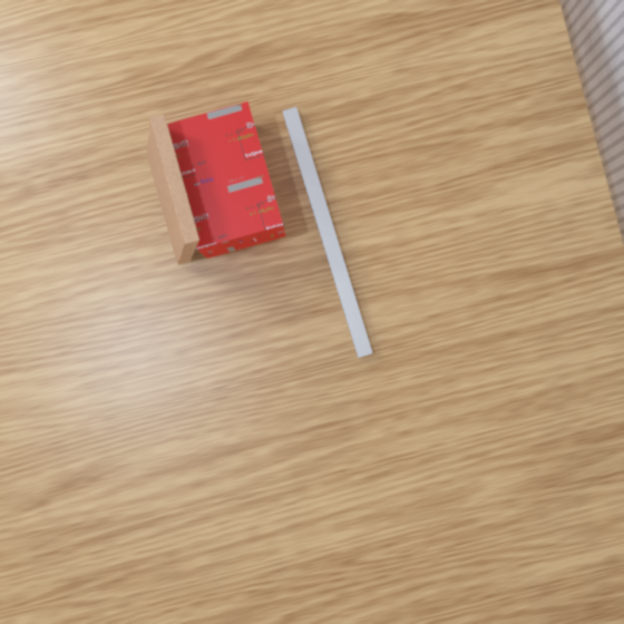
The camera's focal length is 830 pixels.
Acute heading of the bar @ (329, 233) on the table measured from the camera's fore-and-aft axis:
17 deg
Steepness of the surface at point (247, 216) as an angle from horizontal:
0 deg
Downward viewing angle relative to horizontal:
87 deg
